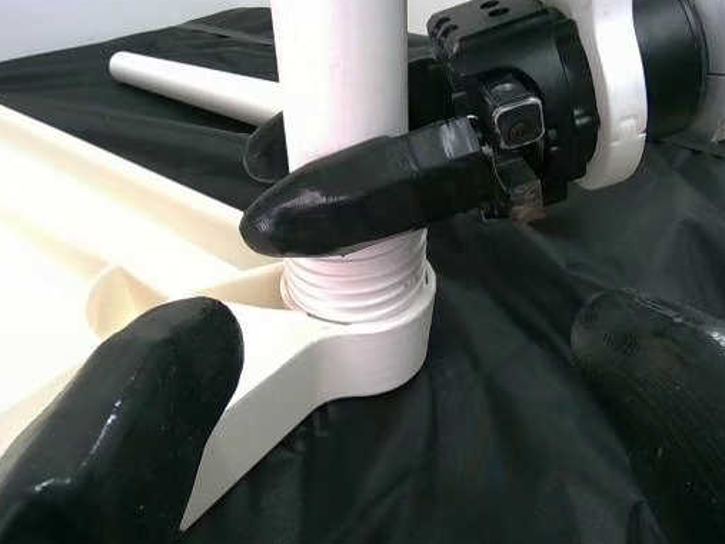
**Question:** From where this photo was taken, how far away is the point at 485,516?
**Answer:** about 16.6 cm

**Question:** Which sits closer to the camera, the point at 462,32 or the point at 479,453, in this frame?
**Answer:** the point at 462,32

**Question:** the depth at the point at 455,444?
**Answer:** about 18.6 cm

**Question:** Estimate the camera's range to the point at 454,454.
**Answer:** about 18.3 cm

**Question:** What's the as-the-crow-flies distance from the point at 454,454 to the point at 485,516?
**Answer:** about 2.2 cm

**Question:** What's the range from the camera to the point at 657,491?
**Answer:** about 7.7 cm

